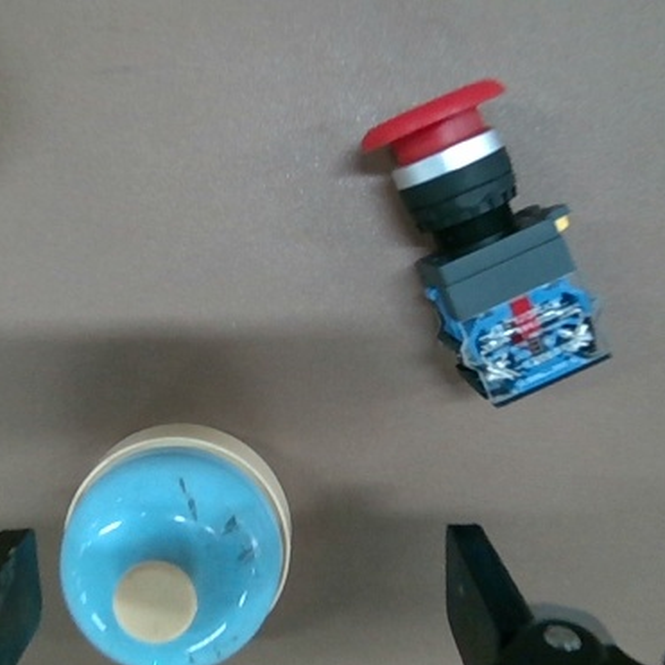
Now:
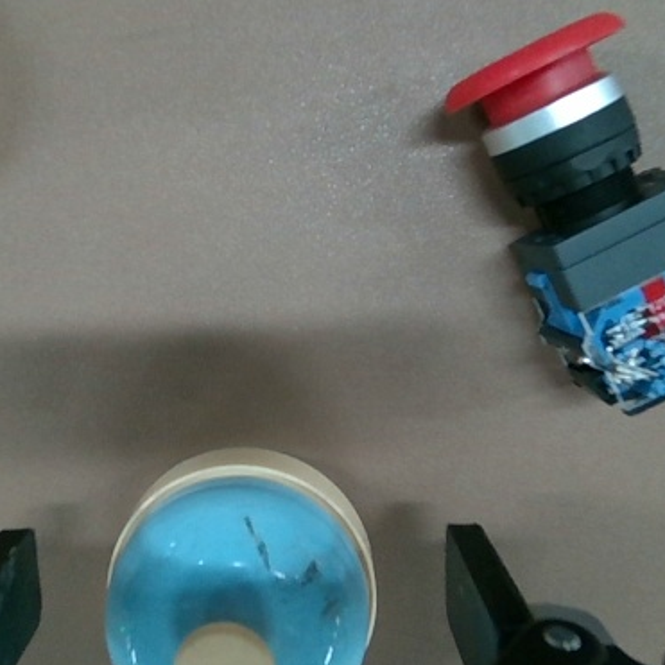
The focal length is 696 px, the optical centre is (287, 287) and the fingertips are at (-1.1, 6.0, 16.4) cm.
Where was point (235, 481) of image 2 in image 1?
[174, 450]
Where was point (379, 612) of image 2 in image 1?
[292, 563]
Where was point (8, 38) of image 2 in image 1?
out of view
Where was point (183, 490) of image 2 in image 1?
[131, 456]
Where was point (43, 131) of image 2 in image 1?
[25, 147]
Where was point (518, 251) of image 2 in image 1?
[421, 268]
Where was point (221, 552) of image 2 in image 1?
[158, 506]
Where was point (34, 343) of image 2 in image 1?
[10, 327]
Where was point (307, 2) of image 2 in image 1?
[255, 49]
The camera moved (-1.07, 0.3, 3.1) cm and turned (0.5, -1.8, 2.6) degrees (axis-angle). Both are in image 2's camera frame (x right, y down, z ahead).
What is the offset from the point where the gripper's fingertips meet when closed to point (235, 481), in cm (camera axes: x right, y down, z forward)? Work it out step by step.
Match in image 1: (174, 450)
Lens distortion: small
With the camera's turn undone = (174, 450) rotated by (-0.5, 1.8, -2.6) degrees = (204, 460)
Disparity in x = 204 - 235 = -31 px
Pixels from centre = 204 - 287 = -83 px
Depth = (focal length * move right - pixels from centre * move ahead) / disparity = (696 * (-1.07) - (-83) * 3.1) / (-31) = (-744.72 - (-257.3)) / (-31) = -487.42 / (-31) = 15.7 cm
Right of the camera = (x - centre x) * depth / focal length = (235 - 287) * 15.7 / 696 = -1.2 cm
Down from the camera = (y - centre y) * depth / focal length = (481 - 287) * 15.7 / 696 = 4.4 cm
From the fingertips = (right, down, depth) - fingertips = (-1.2, 4.4, 15.7) - (-1.1, 6.0, 16.4) = (-0.1, -1.6, -0.7) cm
Is that point where the fingertips would close? maybe
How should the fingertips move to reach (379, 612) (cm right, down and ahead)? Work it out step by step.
Match in image 1: (292, 563)
Lens distortion: small
With the camera's turn undone = (292, 563) rotated by (-0.5, 1.8, -2.6) degrees = (327, 569)
Disparity in x = 327 - 379 = -52 px
Pixels from centre = 327 - 287 = 40 px
Depth = (focal length * move right - pixels from centre * move ahead) / disparity = (696 * (-1.07) - 40 * 3.1) / (-52) = (-744.72 - 124) / (-52) = -868.72 / (-52) = 16.7 cm
Right of the camera = (x - centre x) * depth / focal length = (379 - 287) * 16.7 / 696 = 2.2 cm
Down from the camera = (y - centre y) * depth / focal length = (612 - 287) * 16.7 / 696 = 7.8 cm
From the fingertips = (right, down, depth) - fingertips = (2.2, 7.8, 16.7) - (-1.1, 6.0, 16.4) = (3.3, 1.8, 0.3) cm
Is that point where the fingertips would close? no
